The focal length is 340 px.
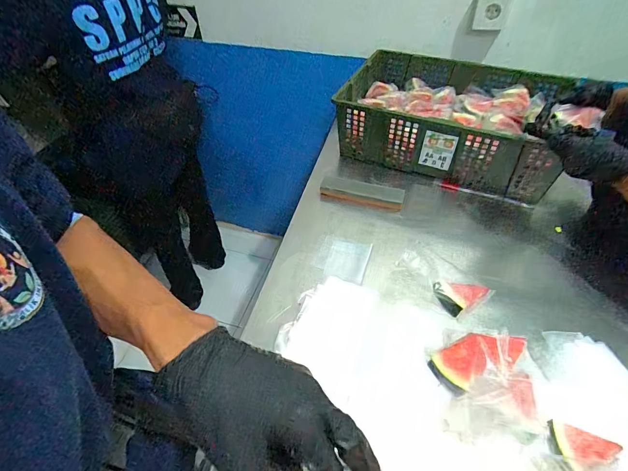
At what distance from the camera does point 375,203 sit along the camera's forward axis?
835 millimetres

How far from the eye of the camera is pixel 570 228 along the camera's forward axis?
0.753 m

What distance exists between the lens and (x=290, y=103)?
1.206 m

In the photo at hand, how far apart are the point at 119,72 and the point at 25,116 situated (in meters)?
0.311

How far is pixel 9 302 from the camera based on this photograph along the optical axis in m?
0.207

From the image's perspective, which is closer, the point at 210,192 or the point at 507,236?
the point at 507,236

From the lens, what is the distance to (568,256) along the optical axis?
762 millimetres

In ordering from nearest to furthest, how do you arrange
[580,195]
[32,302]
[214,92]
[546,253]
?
1. [32,302]
2. [580,195]
3. [546,253]
4. [214,92]

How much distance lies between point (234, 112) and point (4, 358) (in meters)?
1.233

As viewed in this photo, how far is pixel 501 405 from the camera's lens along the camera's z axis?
0.468 meters

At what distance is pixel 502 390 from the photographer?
47.5cm

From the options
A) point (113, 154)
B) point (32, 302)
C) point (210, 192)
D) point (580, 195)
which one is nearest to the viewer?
point (32, 302)

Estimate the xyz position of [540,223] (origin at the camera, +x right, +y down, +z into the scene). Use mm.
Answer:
(533, -29, 808)

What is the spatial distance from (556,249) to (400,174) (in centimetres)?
40.7

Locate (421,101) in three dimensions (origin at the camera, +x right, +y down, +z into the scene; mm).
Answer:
(303, -379, 970)

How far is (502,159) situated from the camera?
77.5 centimetres

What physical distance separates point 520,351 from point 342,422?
44.7 cm

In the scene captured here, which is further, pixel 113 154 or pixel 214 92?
pixel 214 92

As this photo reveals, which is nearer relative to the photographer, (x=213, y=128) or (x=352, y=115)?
(x=352, y=115)

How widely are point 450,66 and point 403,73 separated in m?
0.149

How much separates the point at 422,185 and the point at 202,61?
35.58 inches

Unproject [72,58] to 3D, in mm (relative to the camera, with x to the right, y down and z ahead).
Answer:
(-627, -460, 890)

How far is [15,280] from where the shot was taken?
0.705 feet
